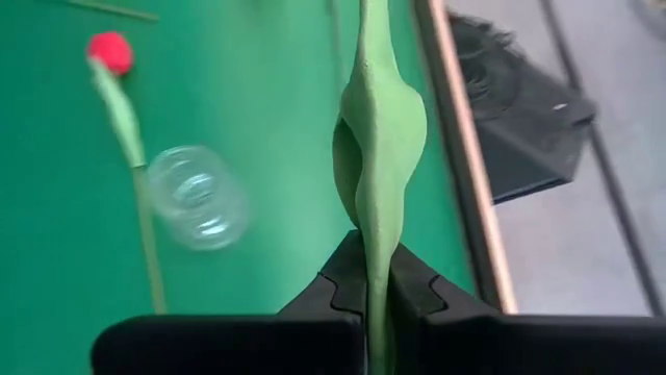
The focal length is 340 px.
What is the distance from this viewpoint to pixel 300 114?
1.267 feet

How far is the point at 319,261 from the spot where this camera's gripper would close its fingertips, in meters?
0.25

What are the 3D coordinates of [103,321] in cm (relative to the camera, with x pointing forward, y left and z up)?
(29.9, 21.1, -11.8)

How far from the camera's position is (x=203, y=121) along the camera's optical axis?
1.184ft

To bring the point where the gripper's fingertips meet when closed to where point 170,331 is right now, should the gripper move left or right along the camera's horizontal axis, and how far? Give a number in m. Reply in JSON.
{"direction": "left", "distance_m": 0.028}

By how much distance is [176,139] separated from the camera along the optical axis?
0.35 meters

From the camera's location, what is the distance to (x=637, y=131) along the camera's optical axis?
1611mm

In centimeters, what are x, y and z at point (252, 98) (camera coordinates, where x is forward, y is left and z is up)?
(37.8, 9.6, 10.3)

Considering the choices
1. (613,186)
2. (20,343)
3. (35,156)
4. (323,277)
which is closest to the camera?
(323,277)

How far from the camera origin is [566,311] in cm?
129.3

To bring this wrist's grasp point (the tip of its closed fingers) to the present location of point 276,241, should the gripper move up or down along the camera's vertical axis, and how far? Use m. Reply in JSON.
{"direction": "down", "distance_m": 0.034}

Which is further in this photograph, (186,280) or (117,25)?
(117,25)

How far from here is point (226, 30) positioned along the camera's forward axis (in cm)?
39.1

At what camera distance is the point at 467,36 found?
763mm

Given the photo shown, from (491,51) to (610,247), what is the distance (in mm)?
1161

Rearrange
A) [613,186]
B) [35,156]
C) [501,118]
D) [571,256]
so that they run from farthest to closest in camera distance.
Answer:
[613,186] > [571,256] > [501,118] > [35,156]

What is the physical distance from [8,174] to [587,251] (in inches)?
68.18

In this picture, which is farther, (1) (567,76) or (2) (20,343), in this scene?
(1) (567,76)

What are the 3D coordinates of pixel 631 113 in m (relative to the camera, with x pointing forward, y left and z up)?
(1.636, -1.441, 0.377)

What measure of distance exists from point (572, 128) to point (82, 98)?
3.162 feet

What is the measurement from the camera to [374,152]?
8.5 cm

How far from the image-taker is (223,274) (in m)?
0.33

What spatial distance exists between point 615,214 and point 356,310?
1.85 meters

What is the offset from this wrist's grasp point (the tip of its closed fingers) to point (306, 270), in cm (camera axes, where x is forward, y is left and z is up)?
(23.8, 4.3, -6.4)

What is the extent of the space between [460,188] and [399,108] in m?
0.34

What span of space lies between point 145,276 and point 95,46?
0.768ft

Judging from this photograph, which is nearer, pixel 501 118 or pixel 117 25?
pixel 117 25
